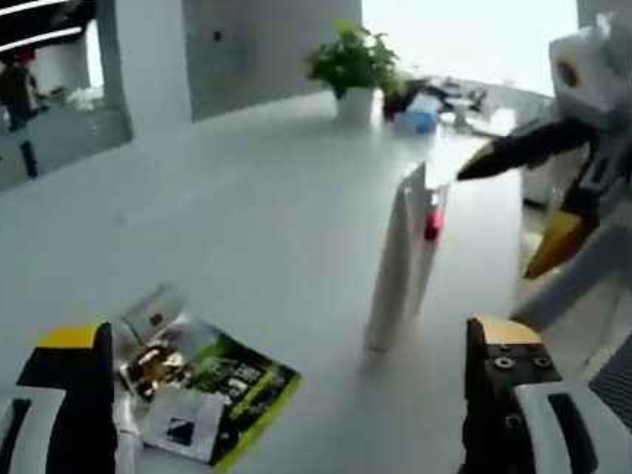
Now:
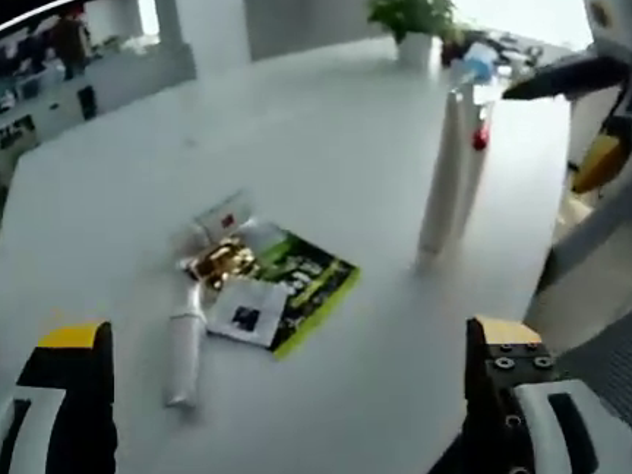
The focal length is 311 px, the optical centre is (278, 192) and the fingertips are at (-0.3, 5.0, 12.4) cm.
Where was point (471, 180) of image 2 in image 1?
[422, 272]
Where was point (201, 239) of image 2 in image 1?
[129, 338]
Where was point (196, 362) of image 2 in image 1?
out of view
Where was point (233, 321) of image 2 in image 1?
[167, 434]
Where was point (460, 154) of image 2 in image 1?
[410, 247]
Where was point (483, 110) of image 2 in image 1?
[435, 195]
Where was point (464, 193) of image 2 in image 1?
[414, 289]
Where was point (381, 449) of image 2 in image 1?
out of view
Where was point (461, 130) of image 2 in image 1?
[412, 222]
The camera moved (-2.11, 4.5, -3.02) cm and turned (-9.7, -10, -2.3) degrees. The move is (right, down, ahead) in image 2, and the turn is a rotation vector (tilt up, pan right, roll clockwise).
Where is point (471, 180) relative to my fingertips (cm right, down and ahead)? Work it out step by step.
Same point in image 1: (422, 272)
Lens distortion: too large to triangulate
Estimated depth ≈ 24.6 cm
Right of the camera ≈ 17.7 cm
Down from the camera ≈ -1.1 cm
From the fingertips = (right, down, depth) - fingertips = (17.7, -1.1, 24.6) - (-0.3, 5.0, 12.4) = (18.0, -6.1, 12.2) cm
Is that point where the fingertips would close? no
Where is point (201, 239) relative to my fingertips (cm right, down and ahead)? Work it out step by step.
Same point in image 1: (129, 338)
Lens distortion: too large to triangulate
Estimated depth ≈ 33.8 cm
Right of the camera ≈ -8.7 cm
Down from the camera ≈ 5.2 cm
From the fingertips = (right, down, depth) - fingertips = (-8.7, 5.2, 33.8) - (-0.3, 5.0, 12.4) = (-8.4, 0.2, 21.4) cm
Is that point where the fingertips would close? no
